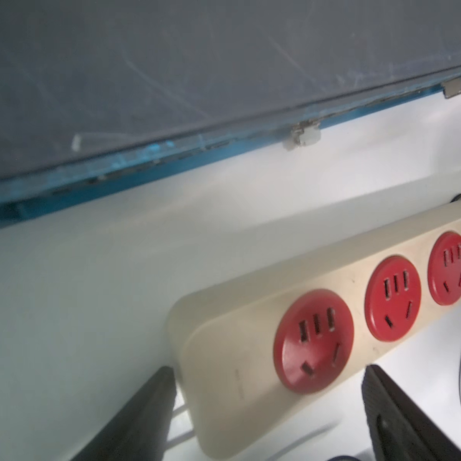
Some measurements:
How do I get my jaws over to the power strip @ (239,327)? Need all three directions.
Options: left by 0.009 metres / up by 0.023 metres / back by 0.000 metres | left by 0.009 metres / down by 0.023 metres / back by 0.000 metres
left by 0.009 metres / up by 0.023 metres / back by 0.000 metres
